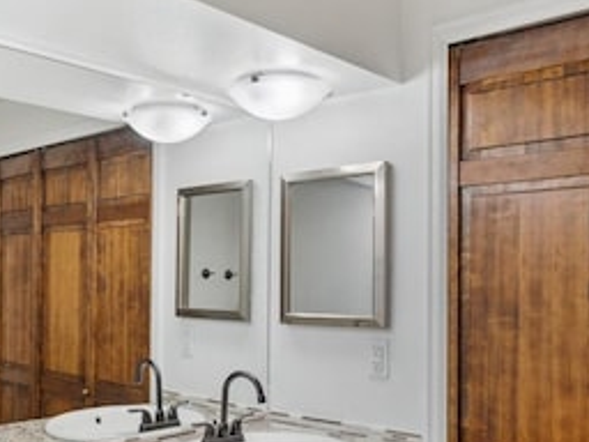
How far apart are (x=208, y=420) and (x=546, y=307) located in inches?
42.4

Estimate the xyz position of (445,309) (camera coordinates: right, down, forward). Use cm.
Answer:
(43, 26, 206)

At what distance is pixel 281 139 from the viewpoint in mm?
2420

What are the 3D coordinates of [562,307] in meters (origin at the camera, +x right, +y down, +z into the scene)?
(0.69, 0.23, 1.87)

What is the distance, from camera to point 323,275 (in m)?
2.29

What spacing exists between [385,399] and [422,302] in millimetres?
326

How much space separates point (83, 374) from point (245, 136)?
1.00 metres

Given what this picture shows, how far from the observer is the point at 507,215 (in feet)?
6.51

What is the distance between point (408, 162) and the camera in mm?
2176

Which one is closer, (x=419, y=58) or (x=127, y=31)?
(x=127, y=31)

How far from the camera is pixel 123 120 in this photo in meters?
2.07

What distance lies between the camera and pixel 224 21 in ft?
5.38

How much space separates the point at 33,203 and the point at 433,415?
1.30 metres

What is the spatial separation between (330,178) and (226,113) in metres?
0.43

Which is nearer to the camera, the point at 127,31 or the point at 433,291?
the point at 127,31

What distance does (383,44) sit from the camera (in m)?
2.13

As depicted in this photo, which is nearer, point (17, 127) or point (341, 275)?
point (17, 127)

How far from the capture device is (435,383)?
205 cm

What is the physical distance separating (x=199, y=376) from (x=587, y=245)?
1.21 m

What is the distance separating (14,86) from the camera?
1.80 metres

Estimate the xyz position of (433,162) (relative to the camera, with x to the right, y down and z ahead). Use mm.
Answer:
(403, -166, 2121)
